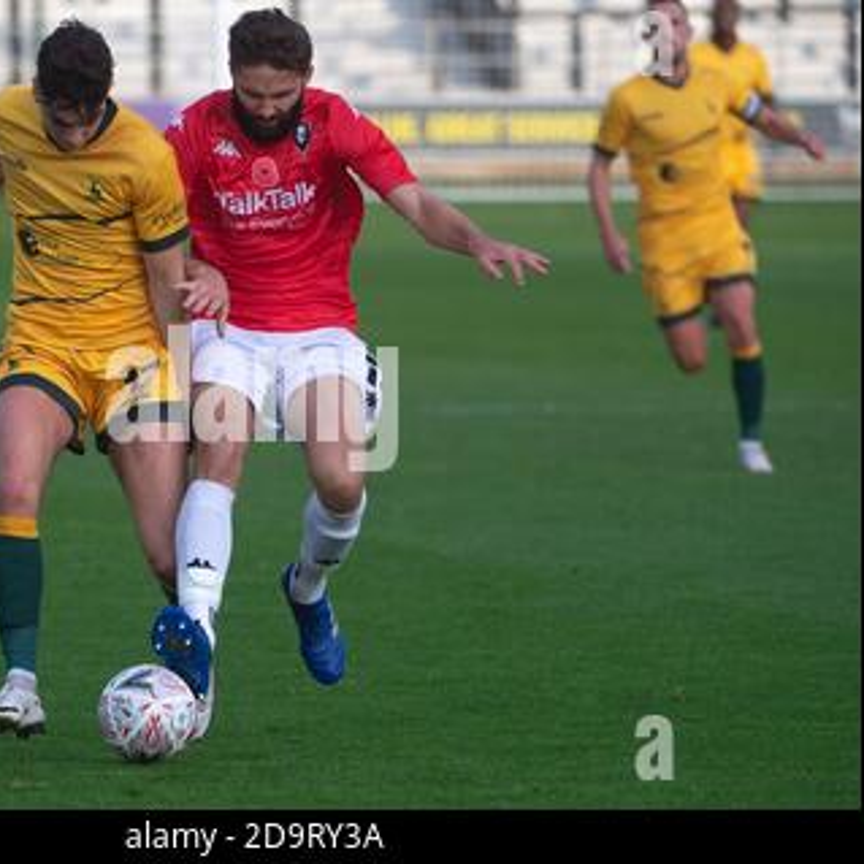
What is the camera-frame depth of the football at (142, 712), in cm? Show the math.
Opposite edges: (97, 711), (198, 711)
Real size parallel to the image plane ≈ 27.6 cm
Apparent size = 198 - 97 = 101 px
Focal length ≈ 6130 px
Depth = focal length × real size / apparent size = 6130 × 27.6 / 101 = 1675.1 cm
